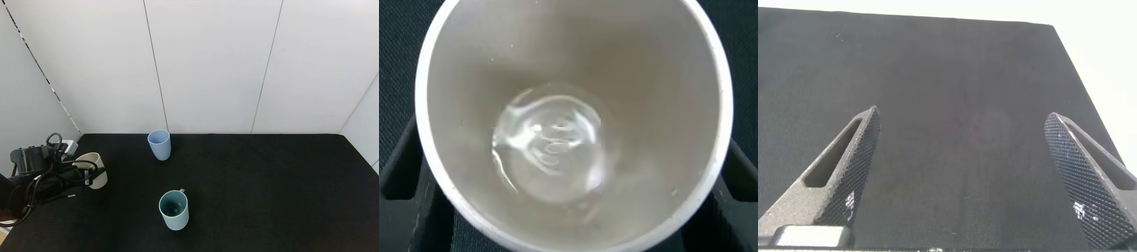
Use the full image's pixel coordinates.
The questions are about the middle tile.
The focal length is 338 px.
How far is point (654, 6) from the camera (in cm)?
8.7
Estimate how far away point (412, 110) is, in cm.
18.1
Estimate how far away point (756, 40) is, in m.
0.19
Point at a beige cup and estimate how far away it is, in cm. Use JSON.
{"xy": [638, 51], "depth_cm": 10.1}
